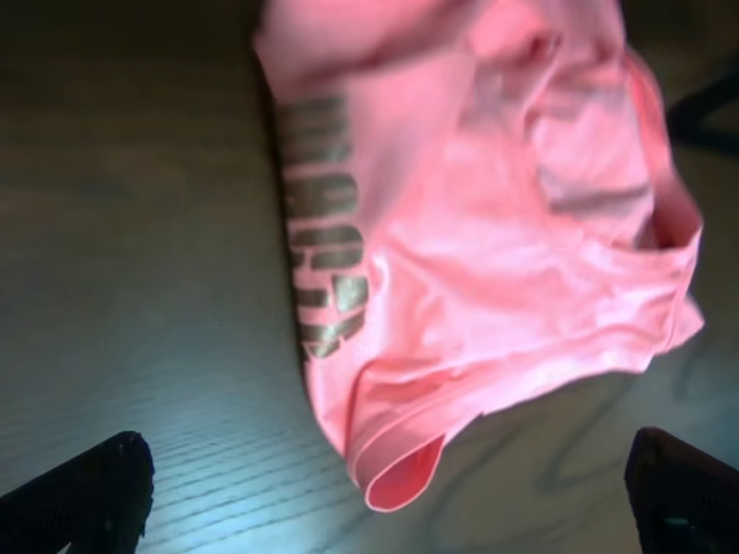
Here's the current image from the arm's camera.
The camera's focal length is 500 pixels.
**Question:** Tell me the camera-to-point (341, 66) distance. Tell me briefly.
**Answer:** 216mm from the camera.

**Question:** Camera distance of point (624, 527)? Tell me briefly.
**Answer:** I'd estimate 82mm.

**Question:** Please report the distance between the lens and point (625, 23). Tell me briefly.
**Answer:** Somewhere near 334mm.

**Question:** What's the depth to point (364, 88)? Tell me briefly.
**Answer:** Somewhere near 214mm.

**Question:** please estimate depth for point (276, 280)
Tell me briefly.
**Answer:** I'd estimate 246mm.

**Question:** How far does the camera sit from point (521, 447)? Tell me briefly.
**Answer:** 316mm or so.

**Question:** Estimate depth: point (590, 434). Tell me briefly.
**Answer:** 342mm from the camera.

